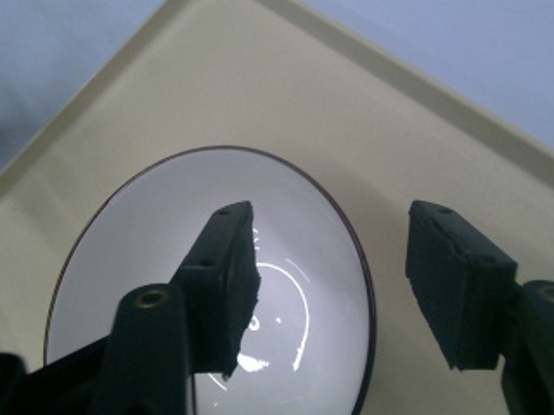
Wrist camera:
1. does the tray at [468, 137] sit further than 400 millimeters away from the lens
Nope.
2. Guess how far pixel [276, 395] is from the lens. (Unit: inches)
6.3
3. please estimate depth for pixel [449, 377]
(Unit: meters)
0.142
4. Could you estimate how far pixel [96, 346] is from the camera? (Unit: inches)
2.7
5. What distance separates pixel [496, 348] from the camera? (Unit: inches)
2.9
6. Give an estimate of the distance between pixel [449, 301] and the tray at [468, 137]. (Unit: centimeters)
11.2
